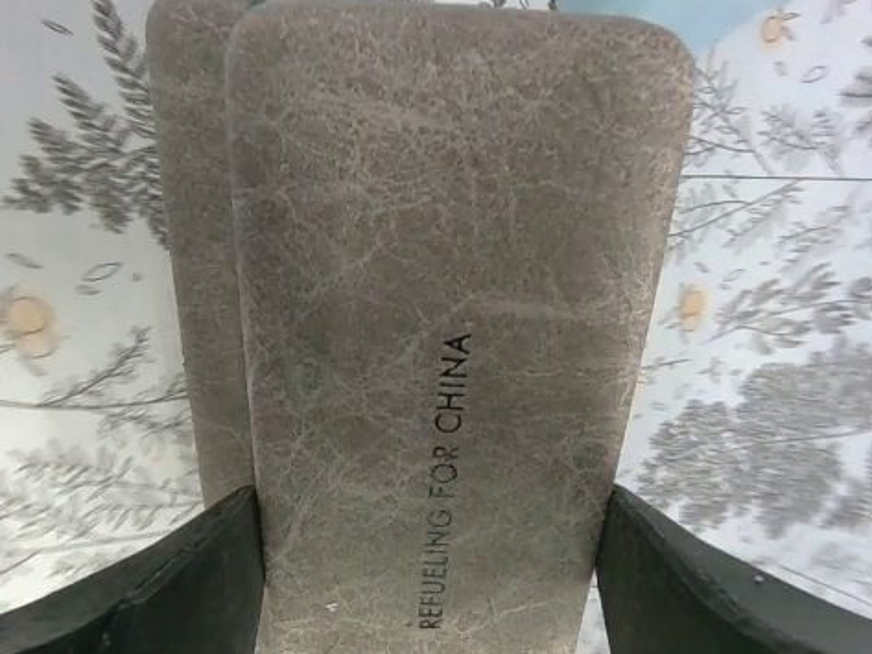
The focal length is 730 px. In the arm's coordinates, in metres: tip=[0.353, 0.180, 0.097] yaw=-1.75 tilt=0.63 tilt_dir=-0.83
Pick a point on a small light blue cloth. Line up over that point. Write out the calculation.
Small light blue cloth: at (699, 2)
Going straight down, the gripper lands at: (426, 508)
Error right in the picture: about 0.133 m
Error up in the picture: about 0.111 m
Picture right, in the arm's axes = (cos(yaw), sin(yaw)) = (cos(-1.75), sin(-1.75)) = (-0.178, -0.984)
Picture up, in the arm's axes = (-sin(yaw), cos(yaw)) = (0.984, -0.178)
Move = error right * picture right + error up * picture up = 0.133 * (-0.178, -0.984) + 0.111 * (0.984, -0.178) = (0.086, -0.151) m
Target = tip + move = (0.353, 0.180) + (0.086, -0.151) = (0.439, 0.029) m
Distance to move = sqrt(0.086^2 + (-0.151)^2) = 0.174 m
Lined up before moving (within 0.02 m)? 0.174 >= 0.02, so no
